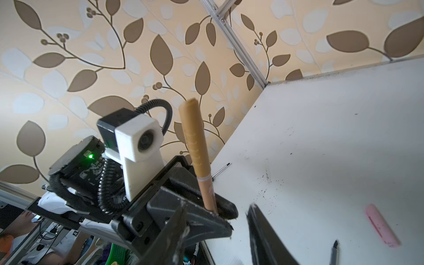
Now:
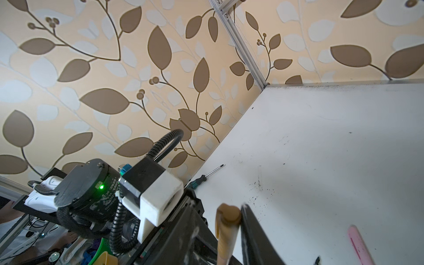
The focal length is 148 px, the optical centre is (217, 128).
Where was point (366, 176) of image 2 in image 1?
[378, 153]
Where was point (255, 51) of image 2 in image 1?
[253, 52]
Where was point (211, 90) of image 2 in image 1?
[213, 92]
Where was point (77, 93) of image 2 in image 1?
[85, 101]
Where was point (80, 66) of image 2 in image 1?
[88, 76]
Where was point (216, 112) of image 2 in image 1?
[219, 113]
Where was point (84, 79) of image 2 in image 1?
[91, 88]
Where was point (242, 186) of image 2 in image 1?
[250, 181]
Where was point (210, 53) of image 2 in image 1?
[209, 57]
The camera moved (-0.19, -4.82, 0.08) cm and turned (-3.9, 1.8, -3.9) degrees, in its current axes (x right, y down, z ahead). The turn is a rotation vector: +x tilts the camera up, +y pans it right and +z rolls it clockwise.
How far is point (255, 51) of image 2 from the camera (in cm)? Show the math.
Match in image 1: (253, 52)
Lens distortion: small, but non-square pixels can throw off triangulation
Depth by eye ≈ 75.4 cm
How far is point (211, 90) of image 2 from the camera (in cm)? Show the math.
Match in image 1: (213, 92)
Lens distortion: small
Without the rotation = (213, 92) rotated by (3.9, -1.8, 3.9) degrees = (211, 81)
Parallax in y = 81 − 90 = -9 px, too small to triangulate
Depth by eye ≈ 77.3 cm
